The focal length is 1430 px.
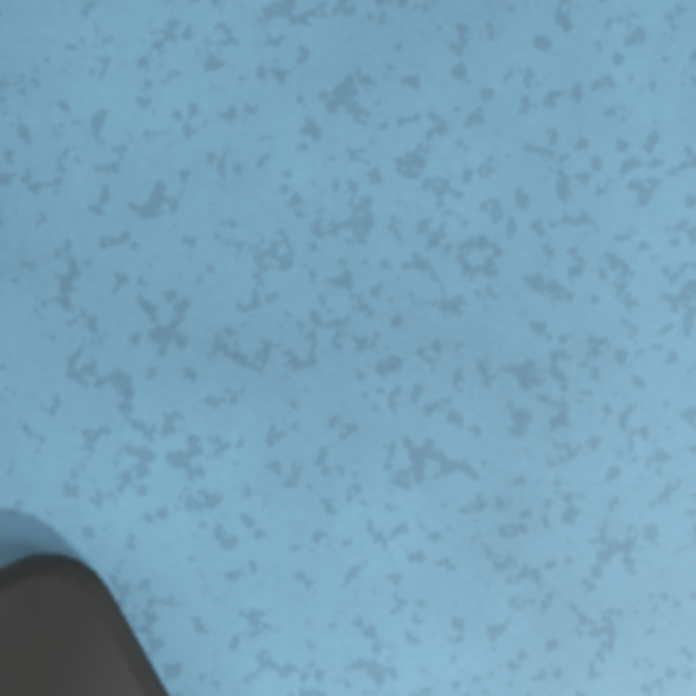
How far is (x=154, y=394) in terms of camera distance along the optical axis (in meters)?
0.208

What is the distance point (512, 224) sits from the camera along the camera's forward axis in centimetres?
21.2

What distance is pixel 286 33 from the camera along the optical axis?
0.671 ft

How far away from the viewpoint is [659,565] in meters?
0.220
